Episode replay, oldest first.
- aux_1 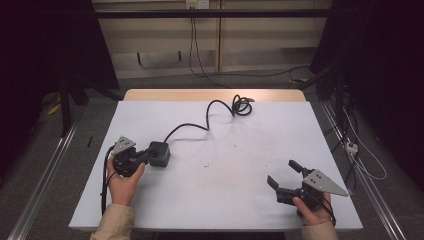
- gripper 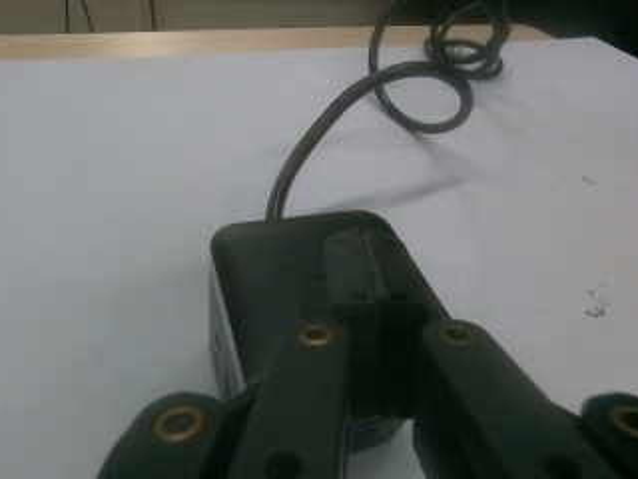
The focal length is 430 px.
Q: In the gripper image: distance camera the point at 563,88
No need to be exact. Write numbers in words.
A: forty-two centimetres
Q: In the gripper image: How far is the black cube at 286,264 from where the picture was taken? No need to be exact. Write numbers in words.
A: twelve centimetres
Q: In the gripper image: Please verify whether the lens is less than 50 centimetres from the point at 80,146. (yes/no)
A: yes
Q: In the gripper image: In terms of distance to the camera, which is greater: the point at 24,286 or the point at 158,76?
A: the point at 158,76
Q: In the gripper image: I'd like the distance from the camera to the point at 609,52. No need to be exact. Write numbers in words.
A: fifty-three centimetres
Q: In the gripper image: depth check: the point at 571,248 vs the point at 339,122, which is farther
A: the point at 339,122
